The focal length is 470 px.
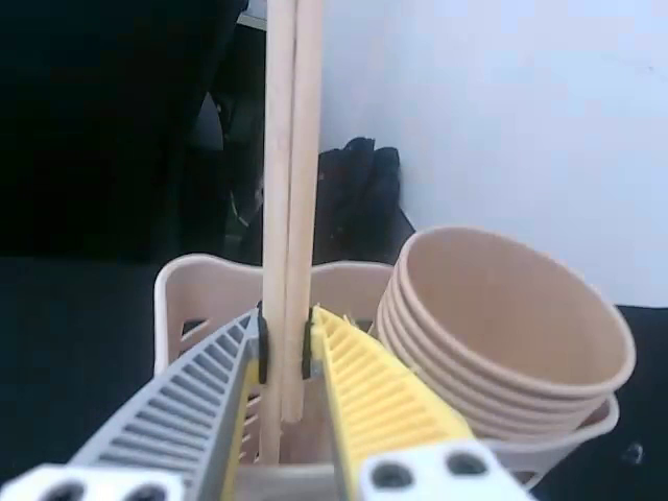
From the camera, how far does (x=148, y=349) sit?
321 millimetres

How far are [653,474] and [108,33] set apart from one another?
61.5cm

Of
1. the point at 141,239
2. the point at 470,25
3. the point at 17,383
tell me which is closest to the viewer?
the point at 17,383

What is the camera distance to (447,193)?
3.250 ft

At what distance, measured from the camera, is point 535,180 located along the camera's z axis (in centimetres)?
79.3

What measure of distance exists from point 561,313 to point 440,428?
0.112 metres

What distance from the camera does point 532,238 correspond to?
2.619ft

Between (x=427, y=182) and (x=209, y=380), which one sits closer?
(x=209, y=380)

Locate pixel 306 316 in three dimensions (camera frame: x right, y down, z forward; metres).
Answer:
(-0.004, 0.020, 0.127)

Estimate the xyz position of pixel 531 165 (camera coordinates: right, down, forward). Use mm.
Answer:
(353, -132, 802)

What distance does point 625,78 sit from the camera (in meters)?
0.657

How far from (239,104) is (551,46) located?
95.7 cm

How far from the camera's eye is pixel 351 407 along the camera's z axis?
9.3 centimetres

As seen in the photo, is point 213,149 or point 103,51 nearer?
point 103,51

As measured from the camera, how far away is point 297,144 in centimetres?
11.3

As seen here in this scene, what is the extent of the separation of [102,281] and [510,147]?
28.48 inches

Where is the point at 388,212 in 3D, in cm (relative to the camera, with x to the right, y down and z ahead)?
(16.4, -7.8, 116.6)

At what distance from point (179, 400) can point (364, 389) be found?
36mm

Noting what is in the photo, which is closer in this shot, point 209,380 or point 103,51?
point 209,380

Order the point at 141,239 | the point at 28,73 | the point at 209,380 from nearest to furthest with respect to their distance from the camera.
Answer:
the point at 209,380, the point at 28,73, the point at 141,239

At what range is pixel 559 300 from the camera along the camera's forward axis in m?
0.175

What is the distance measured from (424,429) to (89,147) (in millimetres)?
565

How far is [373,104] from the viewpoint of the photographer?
1.240 meters
